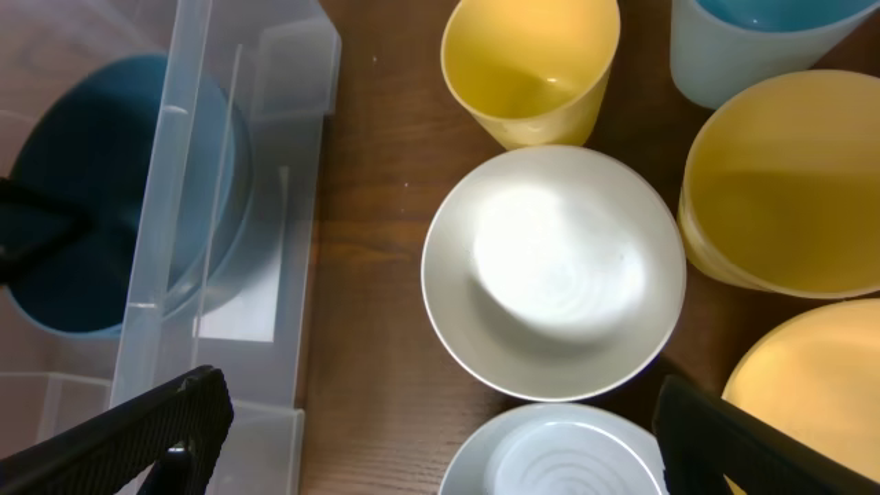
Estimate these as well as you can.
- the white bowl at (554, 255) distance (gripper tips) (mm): 169
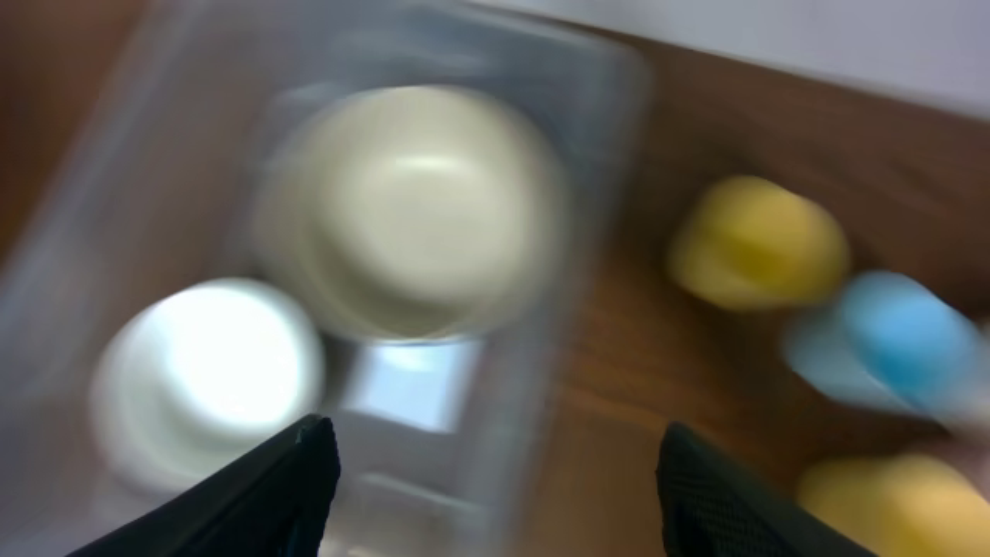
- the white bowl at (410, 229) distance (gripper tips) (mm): 304
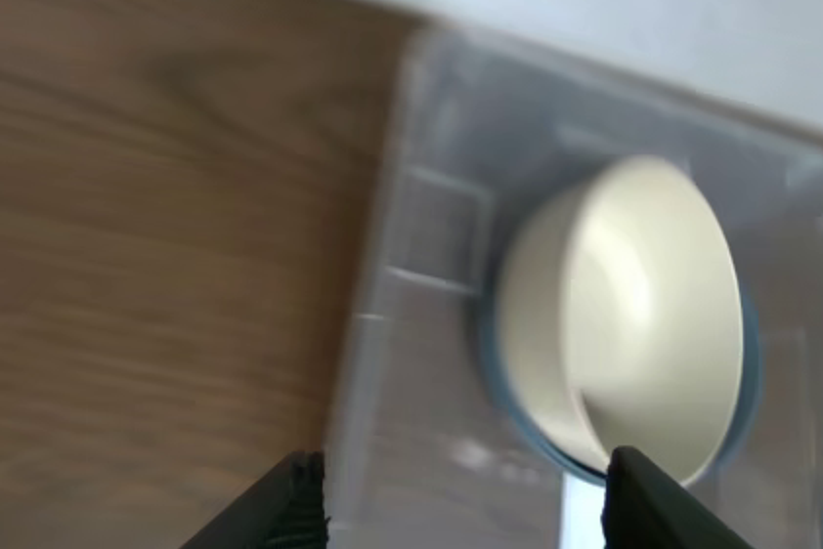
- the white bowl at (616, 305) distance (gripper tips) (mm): 332
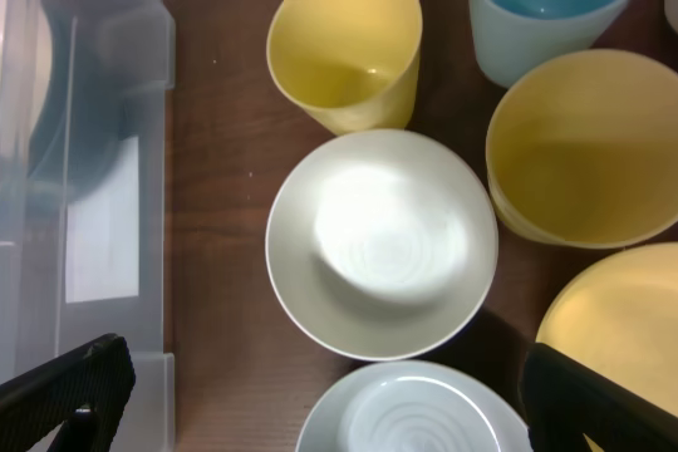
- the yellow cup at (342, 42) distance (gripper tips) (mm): 204
